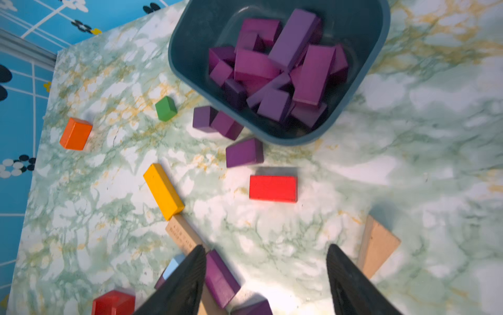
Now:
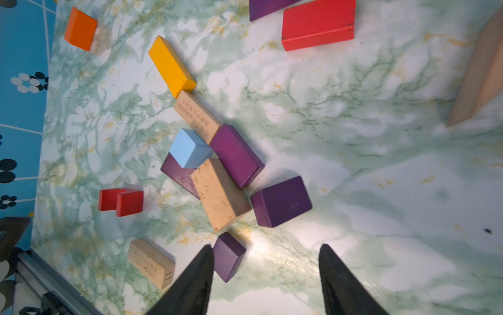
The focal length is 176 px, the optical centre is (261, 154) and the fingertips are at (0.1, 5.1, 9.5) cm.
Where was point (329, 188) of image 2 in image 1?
[287, 312]
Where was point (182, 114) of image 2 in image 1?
[173, 237]
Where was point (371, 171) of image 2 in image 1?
[314, 301]
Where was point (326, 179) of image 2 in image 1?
[285, 304]
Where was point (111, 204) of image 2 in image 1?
[104, 311]
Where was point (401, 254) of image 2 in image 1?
out of view
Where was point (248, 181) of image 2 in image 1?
[228, 303]
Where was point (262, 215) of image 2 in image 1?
out of view
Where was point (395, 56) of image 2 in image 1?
[323, 220]
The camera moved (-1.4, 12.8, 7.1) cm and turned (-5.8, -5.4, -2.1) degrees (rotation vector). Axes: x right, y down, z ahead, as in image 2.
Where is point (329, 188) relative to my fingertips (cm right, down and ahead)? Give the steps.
Match in image 1: (287, 312)
Lens distortion: small, but non-square pixels can throw off triangulation
Estimated depth ~ 15.2 cm
Right of the camera ~ 5.9 cm
Down from the camera ~ 2.7 cm
Offset = (right, down, depth) - fingertips = (5.9, 2.7, 15.2) - (0.1, 5.1, 9.5) = (5.8, -2.4, 5.7) cm
Between the fingers? no
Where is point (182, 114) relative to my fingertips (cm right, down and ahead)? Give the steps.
Match in image 1: (173, 237)
Lens distortion: small, but non-square pixels can throw off triangulation
Estimated depth ~ 21.0 cm
Right of the camera ~ -9.4 cm
Down from the camera ~ -4.4 cm
Offset = (right, down, depth) - fingertips = (-9.4, -4.4, 21.0) - (0.1, 5.1, 9.5) = (-9.5, -9.5, 11.5) cm
Between the fingers? no
